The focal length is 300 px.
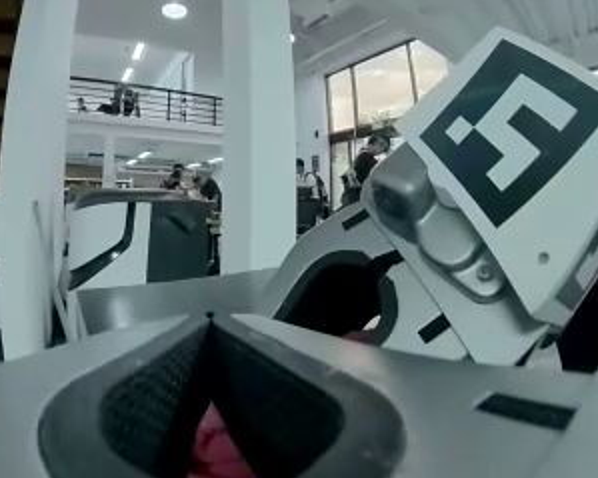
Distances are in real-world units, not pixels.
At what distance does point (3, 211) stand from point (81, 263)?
19.06 inches

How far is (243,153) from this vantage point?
110.6 cm

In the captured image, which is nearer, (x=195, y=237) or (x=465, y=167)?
(x=465, y=167)

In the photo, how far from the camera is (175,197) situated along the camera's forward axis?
1329 millimetres

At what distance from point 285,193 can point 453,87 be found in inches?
42.35

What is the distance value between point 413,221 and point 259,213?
3.284 ft

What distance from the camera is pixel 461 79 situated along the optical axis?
11.5 centimetres

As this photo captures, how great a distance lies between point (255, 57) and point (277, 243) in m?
0.729

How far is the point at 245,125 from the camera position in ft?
3.553

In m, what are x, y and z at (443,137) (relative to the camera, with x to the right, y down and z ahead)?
(0.059, -0.038, 0.117)

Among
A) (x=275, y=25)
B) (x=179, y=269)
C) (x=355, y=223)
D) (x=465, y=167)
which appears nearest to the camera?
(x=465, y=167)

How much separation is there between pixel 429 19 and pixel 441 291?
285.1 cm

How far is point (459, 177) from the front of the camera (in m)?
0.111

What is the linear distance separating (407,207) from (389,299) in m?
0.043

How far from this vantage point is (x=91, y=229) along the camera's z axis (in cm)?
115.2

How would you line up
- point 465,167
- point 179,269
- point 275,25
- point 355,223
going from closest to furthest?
point 465,167, point 355,223, point 275,25, point 179,269

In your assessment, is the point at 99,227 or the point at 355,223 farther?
the point at 99,227

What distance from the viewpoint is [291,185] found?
1197 millimetres

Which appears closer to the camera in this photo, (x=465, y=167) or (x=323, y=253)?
(x=465, y=167)

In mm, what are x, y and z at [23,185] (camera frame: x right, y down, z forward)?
(-947, -145, 757)

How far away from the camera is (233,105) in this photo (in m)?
1.140

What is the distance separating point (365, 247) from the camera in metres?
0.160

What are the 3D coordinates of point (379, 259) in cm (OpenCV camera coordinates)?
(3.9, 1.0, 15.5)
